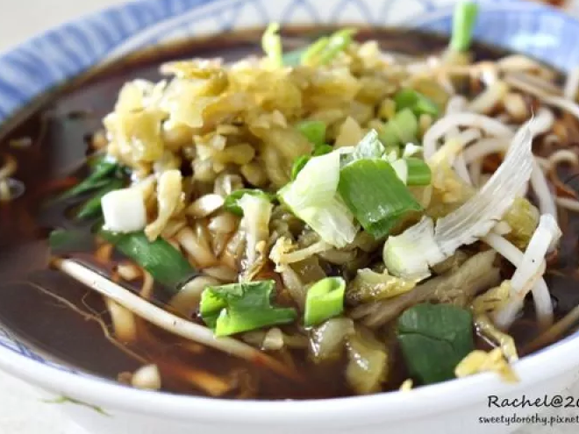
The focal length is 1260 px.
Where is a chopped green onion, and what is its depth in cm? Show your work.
Location: (242, 308)
Edge pixels: (200, 308), (295, 309)
Size in the image = sqrt((295 - 200)^2 + (309 - 308)^2) = 95 px
Real size ≈ 2.0 cm
Distance = focal length * real size / size in the image = 1260 * 2.0 / 95 = 26.5 cm
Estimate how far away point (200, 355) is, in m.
0.268
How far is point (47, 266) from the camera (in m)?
0.295
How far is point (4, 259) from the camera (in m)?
0.297
